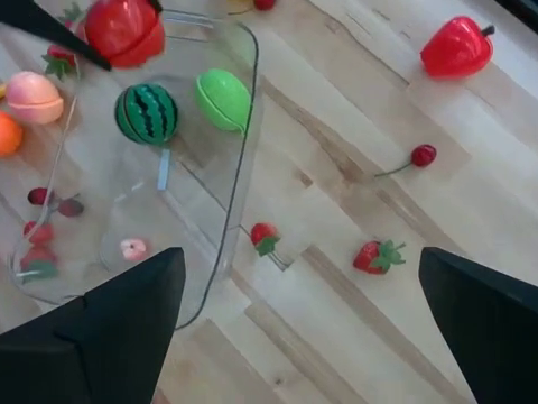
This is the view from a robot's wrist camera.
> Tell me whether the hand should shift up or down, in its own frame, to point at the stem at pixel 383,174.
The gripper should go down.
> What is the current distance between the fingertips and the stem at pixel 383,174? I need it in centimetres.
The gap is 28.4 centimetres.
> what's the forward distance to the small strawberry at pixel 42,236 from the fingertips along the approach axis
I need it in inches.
10.5 inches in the pointing direction.
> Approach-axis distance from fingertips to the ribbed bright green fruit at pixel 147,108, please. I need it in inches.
About 10.3 inches.
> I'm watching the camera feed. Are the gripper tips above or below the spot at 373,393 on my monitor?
In the image, the gripper tips are above the spot at 373,393.
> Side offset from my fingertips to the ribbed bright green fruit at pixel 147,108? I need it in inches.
Looks like 5.4 inches left.
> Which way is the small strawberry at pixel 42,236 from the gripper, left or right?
I'd say left.
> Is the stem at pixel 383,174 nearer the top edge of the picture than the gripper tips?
Yes.
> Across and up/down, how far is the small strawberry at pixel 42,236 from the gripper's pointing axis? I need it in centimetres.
Shift 27.6 centimetres left and 12.4 centimetres down.
